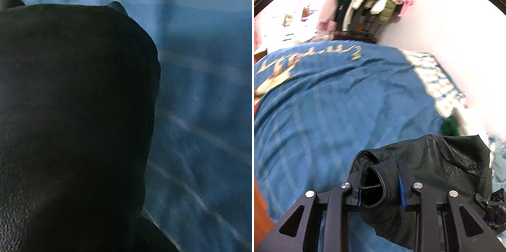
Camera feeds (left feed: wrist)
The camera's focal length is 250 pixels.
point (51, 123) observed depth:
7 centimeters.
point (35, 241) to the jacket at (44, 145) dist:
3 centimeters.
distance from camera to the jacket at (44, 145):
6 centimeters.
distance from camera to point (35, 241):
6 centimeters.
